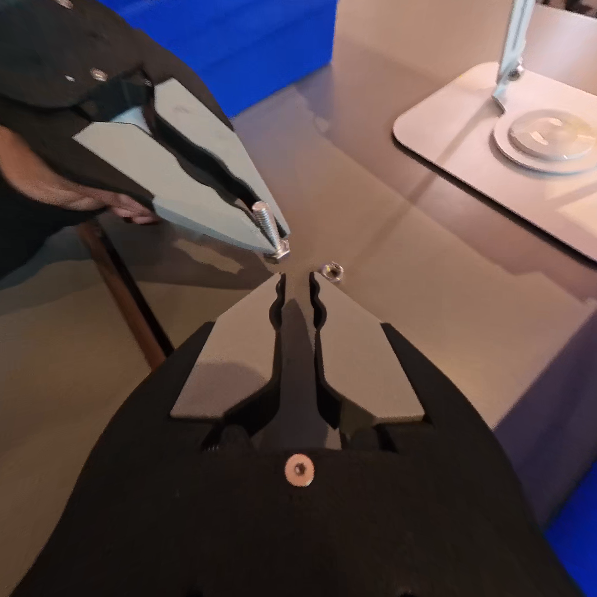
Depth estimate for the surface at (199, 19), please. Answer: Close to 8.1 in.
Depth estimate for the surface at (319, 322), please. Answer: Close to 4.4 in.
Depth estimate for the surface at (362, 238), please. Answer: Close to 8.1 in.
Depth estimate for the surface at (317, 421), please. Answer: Close to 6.2 in.
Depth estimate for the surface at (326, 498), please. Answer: Close to 1.8 in.
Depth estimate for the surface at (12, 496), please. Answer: Close to 6.2 in.
